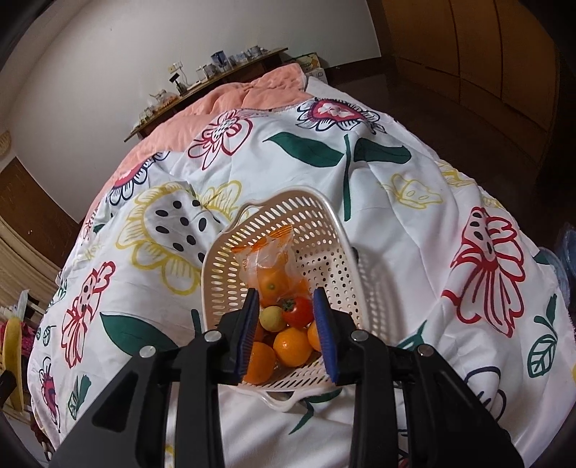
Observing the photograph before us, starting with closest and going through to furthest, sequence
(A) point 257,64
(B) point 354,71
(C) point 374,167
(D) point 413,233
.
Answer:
(D) point 413,233, (C) point 374,167, (A) point 257,64, (B) point 354,71

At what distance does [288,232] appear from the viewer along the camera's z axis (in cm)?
20.4

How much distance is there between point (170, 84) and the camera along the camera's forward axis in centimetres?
192.8

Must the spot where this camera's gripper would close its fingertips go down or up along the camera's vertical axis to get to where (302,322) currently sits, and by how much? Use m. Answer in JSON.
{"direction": "down", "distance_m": 0.040}

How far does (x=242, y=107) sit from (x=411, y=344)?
910 millimetres

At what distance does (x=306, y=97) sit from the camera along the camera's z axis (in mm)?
615

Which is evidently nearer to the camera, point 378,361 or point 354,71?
point 378,361

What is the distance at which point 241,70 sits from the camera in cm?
175.1

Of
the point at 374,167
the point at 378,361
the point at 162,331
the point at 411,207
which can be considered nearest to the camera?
the point at 378,361

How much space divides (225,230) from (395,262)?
0.173 meters

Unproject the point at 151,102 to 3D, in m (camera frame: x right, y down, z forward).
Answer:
(-1.672, -1.678, 1.987)

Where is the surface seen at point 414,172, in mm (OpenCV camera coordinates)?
(194, -98, 284)

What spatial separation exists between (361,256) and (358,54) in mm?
3345

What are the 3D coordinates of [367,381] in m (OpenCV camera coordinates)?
(0.025, 0.044, 0.054)

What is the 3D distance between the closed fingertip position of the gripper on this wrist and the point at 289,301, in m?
0.070

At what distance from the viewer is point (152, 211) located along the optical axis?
29.3 centimetres

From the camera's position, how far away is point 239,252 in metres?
0.240

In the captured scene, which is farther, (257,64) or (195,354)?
(257,64)

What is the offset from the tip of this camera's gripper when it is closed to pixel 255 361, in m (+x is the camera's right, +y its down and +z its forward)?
(-0.027, 0.069, 0.036)

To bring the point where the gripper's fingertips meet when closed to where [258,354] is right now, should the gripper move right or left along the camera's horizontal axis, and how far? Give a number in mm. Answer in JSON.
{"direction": "left", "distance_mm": 25}

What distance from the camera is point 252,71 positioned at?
1.779 m

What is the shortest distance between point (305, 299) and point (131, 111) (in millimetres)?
3118

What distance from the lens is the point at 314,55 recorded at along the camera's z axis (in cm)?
202.6

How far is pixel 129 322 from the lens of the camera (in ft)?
0.539

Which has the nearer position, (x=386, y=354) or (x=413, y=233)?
(x=386, y=354)

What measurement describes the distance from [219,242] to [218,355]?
17.6cm

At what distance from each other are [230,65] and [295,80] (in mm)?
1576
